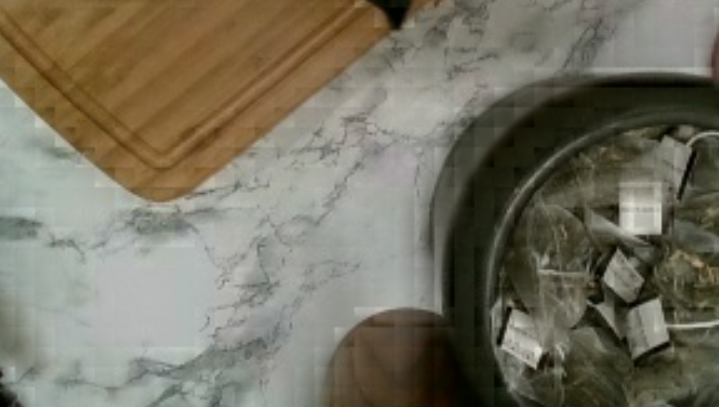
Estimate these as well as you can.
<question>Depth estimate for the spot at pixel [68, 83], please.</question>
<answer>Close to 40.3 centimetres.</answer>
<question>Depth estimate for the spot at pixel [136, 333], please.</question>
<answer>Close to 43.6 centimetres.</answer>
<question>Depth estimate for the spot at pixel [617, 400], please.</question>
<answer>Close to 27.7 centimetres.</answer>
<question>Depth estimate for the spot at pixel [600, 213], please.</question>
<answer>Close to 27.3 centimetres.</answer>
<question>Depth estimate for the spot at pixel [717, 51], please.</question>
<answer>Close to 39.0 centimetres.</answer>
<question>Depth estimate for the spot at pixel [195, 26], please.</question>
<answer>Close to 39.5 centimetres.</answer>
